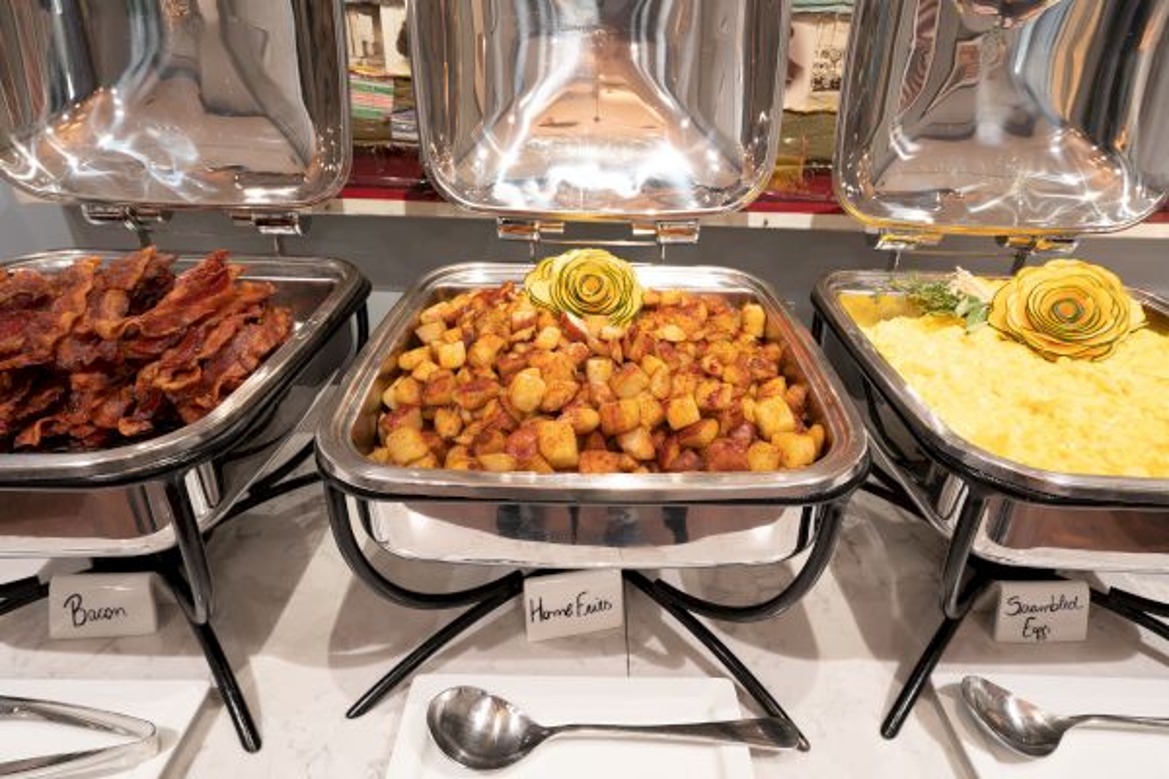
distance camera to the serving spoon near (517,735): 542 millimetres.
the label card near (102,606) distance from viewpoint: 619 millimetres.
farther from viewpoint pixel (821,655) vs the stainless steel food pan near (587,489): Pixel (821,655).
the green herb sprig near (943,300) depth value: 730 millimetres.
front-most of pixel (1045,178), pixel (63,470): Pixel (63,470).
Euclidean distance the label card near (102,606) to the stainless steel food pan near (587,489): 397 millimetres.
